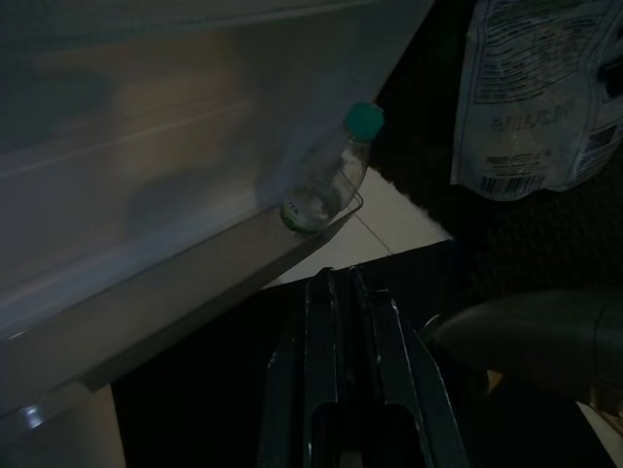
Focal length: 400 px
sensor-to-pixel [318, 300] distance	81 millimetres.
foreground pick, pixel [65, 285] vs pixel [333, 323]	Pixel [333, 323].
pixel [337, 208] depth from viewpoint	383 millimetres.
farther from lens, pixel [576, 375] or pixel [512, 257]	Pixel [512, 257].
